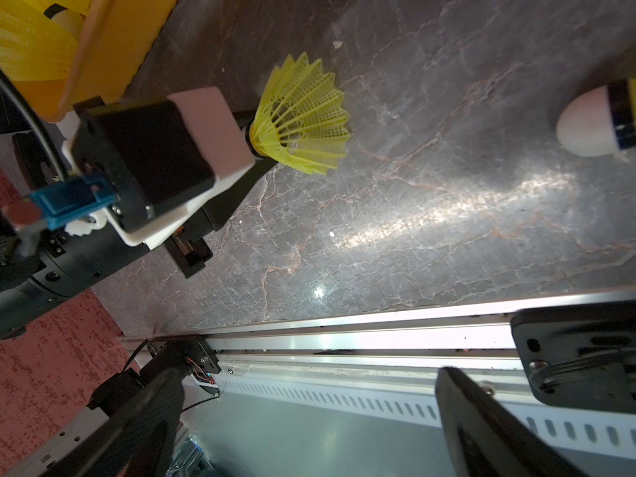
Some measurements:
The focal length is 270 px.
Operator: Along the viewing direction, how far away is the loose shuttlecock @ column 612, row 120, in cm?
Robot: 11 cm
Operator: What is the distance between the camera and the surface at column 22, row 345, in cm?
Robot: 53 cm
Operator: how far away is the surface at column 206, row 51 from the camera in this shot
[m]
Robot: 0.20 m
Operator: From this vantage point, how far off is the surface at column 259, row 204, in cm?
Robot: 25 cm
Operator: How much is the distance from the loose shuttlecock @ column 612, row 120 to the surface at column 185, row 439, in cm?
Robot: 100 cm
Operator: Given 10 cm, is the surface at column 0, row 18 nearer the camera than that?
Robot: no
